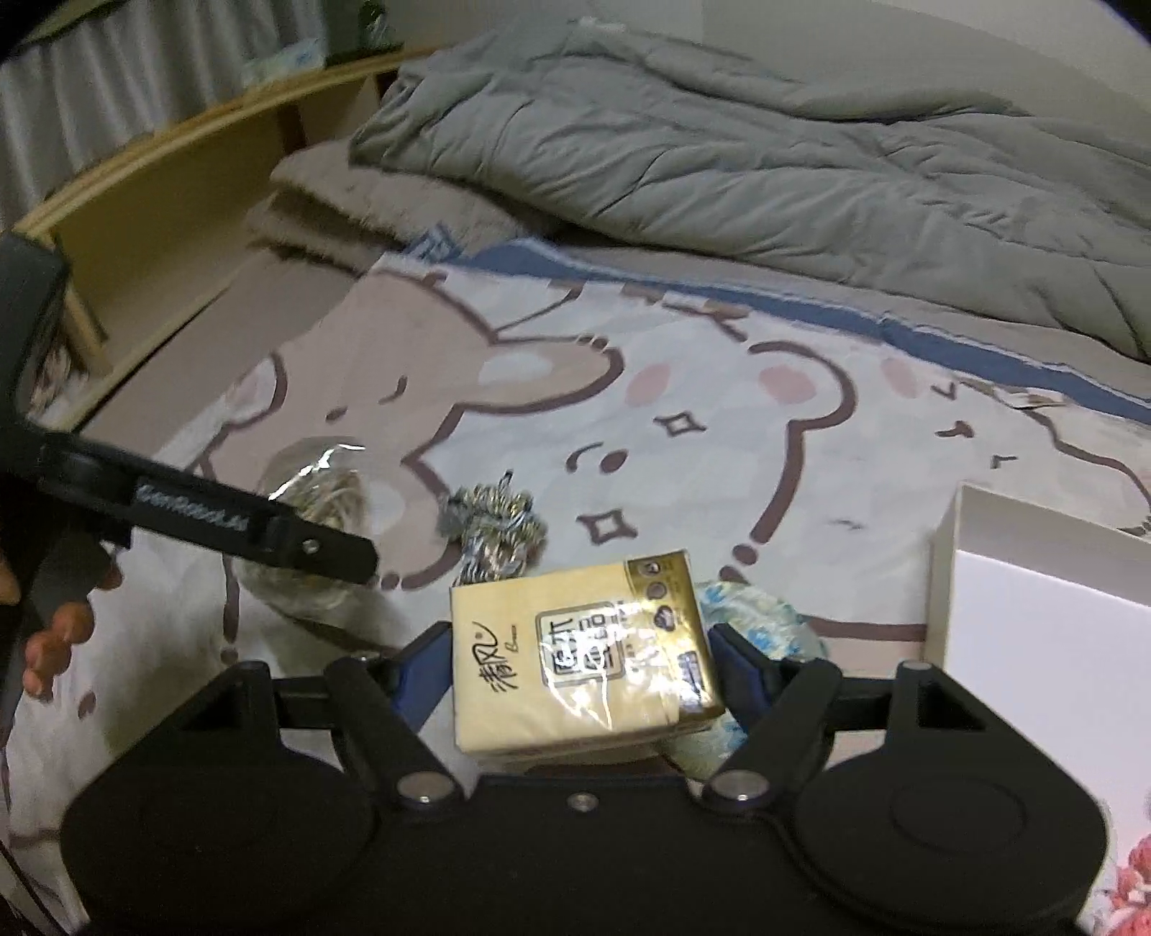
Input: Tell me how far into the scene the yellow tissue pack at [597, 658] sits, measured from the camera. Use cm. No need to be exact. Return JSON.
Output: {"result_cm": 12}
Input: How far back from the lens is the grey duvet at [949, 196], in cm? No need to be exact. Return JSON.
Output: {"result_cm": 48}
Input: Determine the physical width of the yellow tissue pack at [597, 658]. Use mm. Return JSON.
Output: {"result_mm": 60}
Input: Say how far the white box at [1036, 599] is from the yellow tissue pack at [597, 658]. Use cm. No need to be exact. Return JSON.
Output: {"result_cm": 29}
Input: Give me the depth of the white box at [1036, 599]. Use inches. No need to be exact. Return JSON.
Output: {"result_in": 9}
